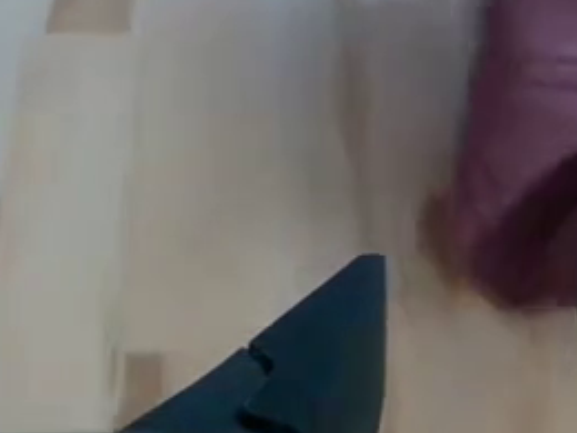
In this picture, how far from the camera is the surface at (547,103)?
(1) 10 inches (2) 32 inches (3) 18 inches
(1)
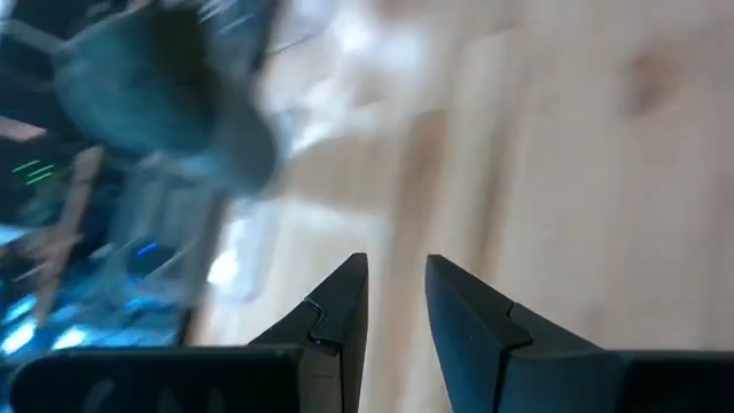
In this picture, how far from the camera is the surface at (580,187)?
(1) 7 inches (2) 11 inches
(1)
